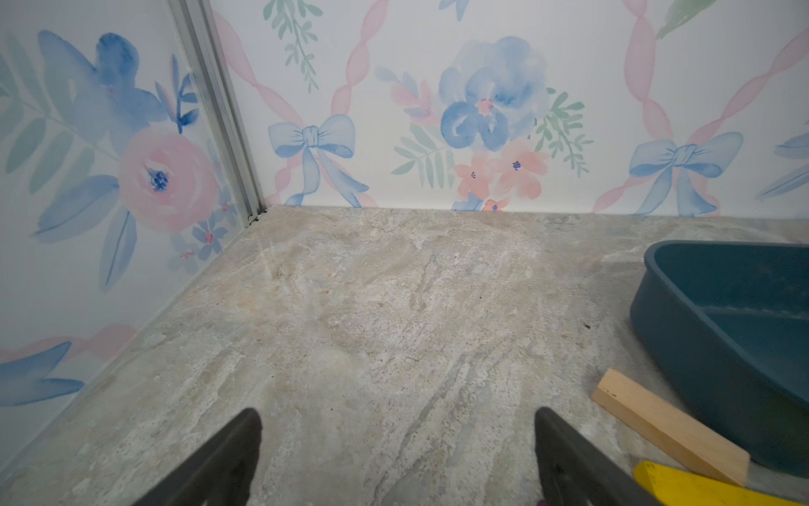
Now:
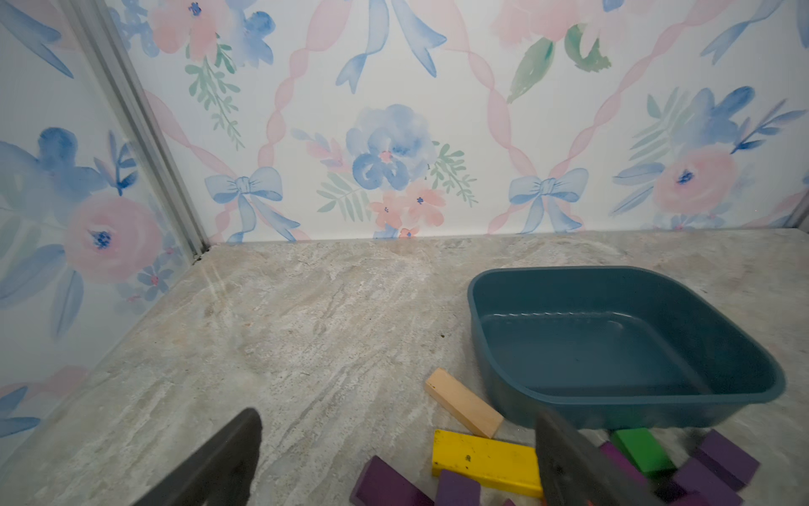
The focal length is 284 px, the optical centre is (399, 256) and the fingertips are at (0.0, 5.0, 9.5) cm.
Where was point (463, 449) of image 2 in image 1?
[707, 500]
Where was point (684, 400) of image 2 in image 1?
out of view
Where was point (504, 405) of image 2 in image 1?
[744, 434]
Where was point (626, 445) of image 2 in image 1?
out of view
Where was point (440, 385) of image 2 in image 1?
[623, 393]
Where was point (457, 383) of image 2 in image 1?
[648, 393]
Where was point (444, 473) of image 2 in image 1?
out of view
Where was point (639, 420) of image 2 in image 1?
out of view
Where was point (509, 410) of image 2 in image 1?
[755, 443]
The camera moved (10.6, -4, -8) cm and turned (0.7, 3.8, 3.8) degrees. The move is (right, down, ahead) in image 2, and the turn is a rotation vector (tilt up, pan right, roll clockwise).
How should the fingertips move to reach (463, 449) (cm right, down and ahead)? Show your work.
Same point in image 1: (707, 500)
Lens distortion: small
With the camera's turn undone = (707, 500) rotated by (-0.7, -3.8, -3.8) degrees = (686, 470)
Parallax in x = 686 - 463 = 223 px
Pixels from centre = 686 - 399 = 287 px
Depth = (focal length * move right - pixels from centre * move ahead) / parallax = (284 * 10.6 - 287 * (-8)) / 223 = (3010.4 - (-2296)) / 223 = 5306.4 / 223 = 23.8 cm
Right of the camera ≈ 5.4 cm
Down from the camera ≈ 15.1 cm
From the fingertips = (right, down, depth) - fingertips = (5.4, 15.1, 23.8) - (0.0, 5.0, 9.5) = (5.4, 10.1, 14.3) cm
If I closed now, would that point be between the fingertips? no
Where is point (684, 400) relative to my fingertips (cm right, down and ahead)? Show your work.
Same point in image 1: out of view, so can't triangulate
Depth ≈ 21.2 cm
Right of the camera ≈ 21.4 cm
Down from the camera ≈ 10.1 cm
From the fingertips = (right, down, depth) - fingertips = (21.4, 10.1, 21.2) - (0.0, 5.0, 9.5) = (21.4, 5.1, 11.7) cm
If I closed now, would that point be between the fingertips? no
